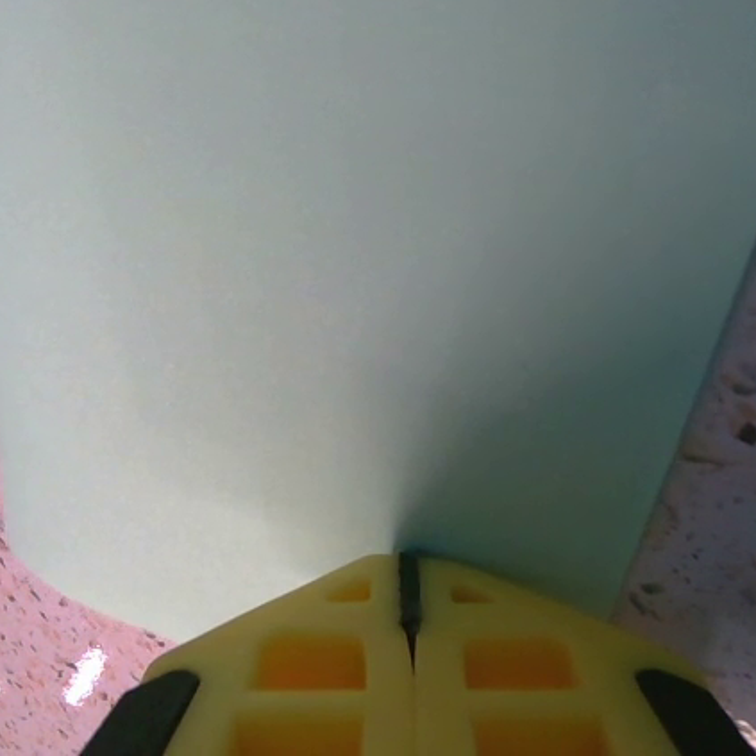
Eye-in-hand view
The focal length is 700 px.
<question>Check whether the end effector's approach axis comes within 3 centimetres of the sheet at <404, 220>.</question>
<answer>no</answer>
